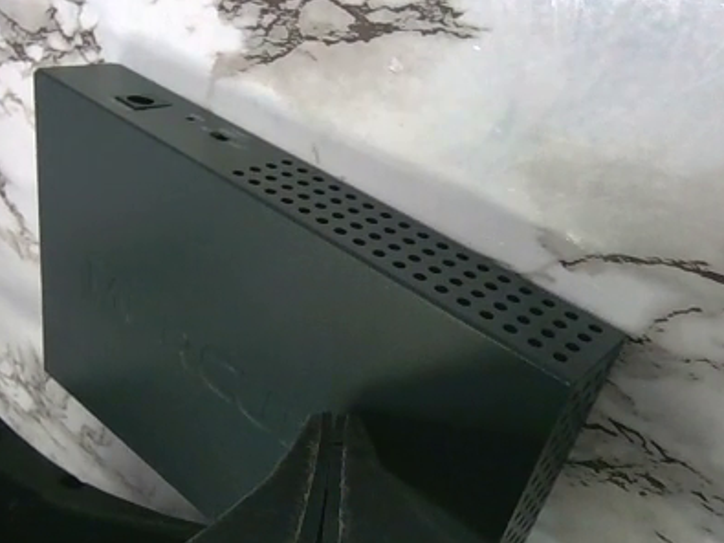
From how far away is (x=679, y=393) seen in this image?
0.129 metres

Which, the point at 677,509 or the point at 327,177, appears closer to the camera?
the point at 677,509

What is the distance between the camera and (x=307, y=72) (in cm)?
16.5

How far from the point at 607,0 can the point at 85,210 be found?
13.7 centimetres

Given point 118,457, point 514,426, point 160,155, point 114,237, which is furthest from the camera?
point 118,457

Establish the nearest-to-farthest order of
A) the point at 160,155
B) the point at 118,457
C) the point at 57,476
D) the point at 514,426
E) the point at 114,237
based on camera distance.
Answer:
the point at 514,426, the point at 160,155, the point at 114,237, the point at 57,476, the point at 118,457

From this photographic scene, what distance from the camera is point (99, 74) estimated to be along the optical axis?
19.5cm

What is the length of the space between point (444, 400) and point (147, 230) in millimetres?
88

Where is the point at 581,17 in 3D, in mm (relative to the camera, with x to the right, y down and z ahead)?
(37, -42, 124)

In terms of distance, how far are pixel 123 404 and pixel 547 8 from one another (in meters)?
0.155

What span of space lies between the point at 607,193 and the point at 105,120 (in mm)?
117

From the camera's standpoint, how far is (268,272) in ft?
0.502

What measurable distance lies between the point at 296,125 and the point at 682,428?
106 millimetres

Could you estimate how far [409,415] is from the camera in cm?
13.8

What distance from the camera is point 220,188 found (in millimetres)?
156

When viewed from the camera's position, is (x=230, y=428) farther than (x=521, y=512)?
Yes

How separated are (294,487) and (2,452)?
0.594 ft

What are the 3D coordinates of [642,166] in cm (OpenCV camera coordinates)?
(4.8, -1.8, 12.4)

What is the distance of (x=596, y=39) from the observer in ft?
0.405

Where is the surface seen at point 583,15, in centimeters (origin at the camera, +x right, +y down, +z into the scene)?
(3.7, -4.3, 12.4)

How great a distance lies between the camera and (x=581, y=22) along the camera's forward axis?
124 mm

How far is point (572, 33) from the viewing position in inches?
4.95

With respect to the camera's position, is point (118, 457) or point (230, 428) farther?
point (118, 457)
